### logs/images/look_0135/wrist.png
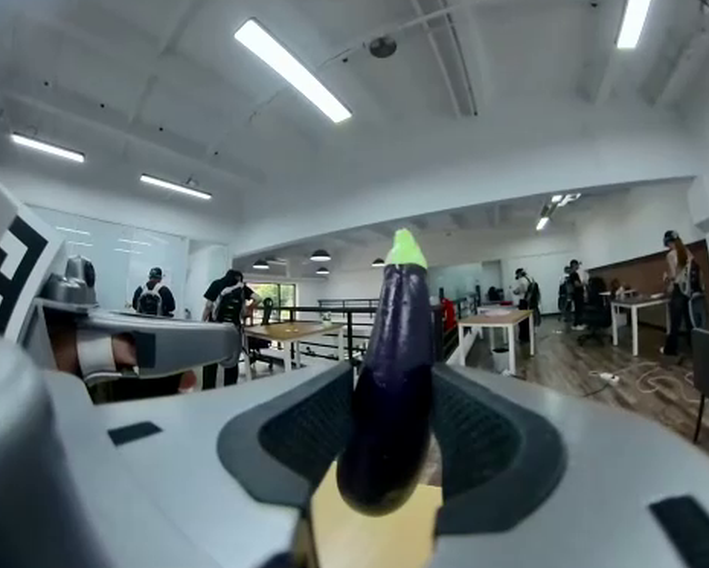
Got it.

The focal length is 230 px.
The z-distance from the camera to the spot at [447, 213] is 2.75 meters.
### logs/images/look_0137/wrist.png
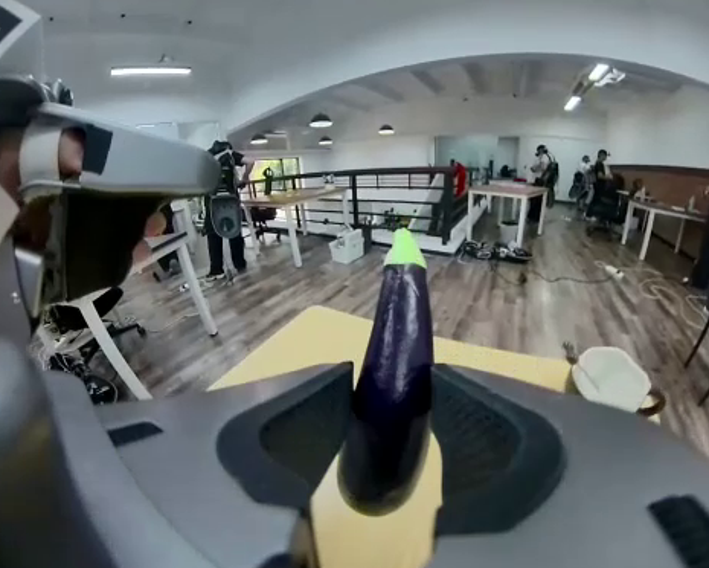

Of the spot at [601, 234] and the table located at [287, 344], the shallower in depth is the table located at [287, 344].
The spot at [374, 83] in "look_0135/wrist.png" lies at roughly 2.27 meters from the camera.
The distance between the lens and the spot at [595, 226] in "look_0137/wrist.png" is 2.97 meters.
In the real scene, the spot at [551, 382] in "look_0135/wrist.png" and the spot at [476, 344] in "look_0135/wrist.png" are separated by 2.46 meters, point to point.
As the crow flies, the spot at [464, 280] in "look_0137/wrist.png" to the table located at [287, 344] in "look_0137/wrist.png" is 1.95 meters.
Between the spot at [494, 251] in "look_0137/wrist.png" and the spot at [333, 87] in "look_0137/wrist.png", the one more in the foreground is the spot at [494, 251] in "look_0137/wrist.png".
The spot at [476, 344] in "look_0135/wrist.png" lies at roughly 4.53 meters from the camera.
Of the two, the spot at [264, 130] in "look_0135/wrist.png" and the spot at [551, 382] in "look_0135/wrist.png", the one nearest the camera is the spot at [551, 382] in "look_0135/wrist.png".
